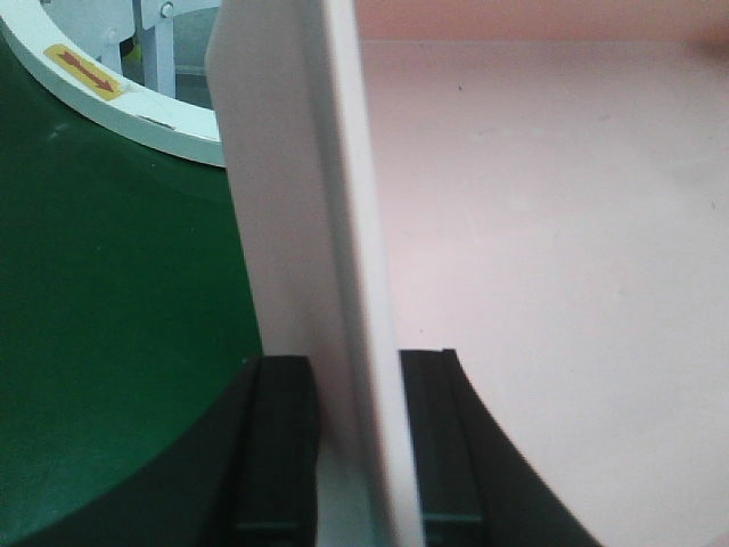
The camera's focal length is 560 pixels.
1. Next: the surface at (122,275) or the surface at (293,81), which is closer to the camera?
the surface at (293,81)
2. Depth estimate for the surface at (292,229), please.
12.6 centimetres
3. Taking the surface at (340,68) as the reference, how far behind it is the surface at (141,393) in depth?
30.8 centimetres
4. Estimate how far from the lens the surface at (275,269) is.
14.6 centimetres
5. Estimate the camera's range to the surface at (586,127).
25.4 centimetres
